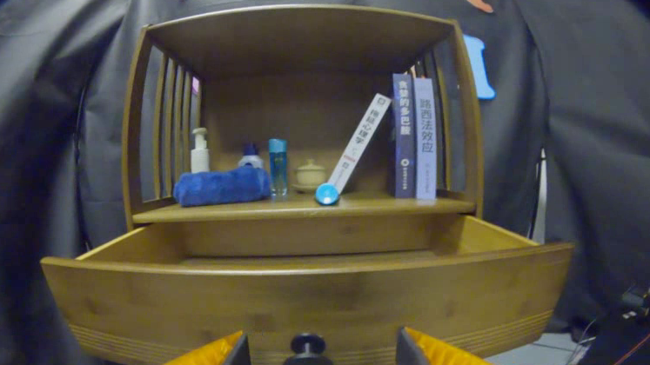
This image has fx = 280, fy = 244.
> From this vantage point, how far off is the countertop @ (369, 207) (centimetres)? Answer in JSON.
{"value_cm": 38.8}
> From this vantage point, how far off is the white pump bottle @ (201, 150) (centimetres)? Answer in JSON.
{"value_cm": 59.7}
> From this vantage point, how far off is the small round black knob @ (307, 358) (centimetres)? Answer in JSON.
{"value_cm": 15.7}
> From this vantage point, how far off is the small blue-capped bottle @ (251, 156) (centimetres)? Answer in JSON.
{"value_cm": 64.4}
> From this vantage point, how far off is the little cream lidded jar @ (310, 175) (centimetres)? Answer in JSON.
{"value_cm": 61.3}
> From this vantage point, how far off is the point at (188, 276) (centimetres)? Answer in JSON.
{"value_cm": 17.9}
